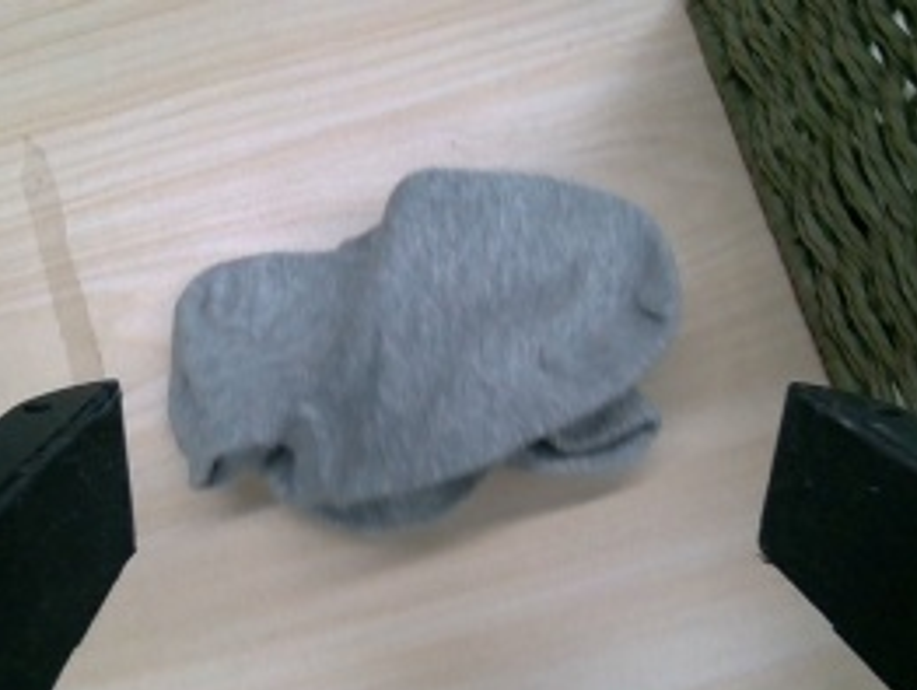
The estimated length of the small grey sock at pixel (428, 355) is 0.141 metres.
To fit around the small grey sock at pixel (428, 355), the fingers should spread 0.081 metres.
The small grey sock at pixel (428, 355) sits 0.201 metres from the camera.
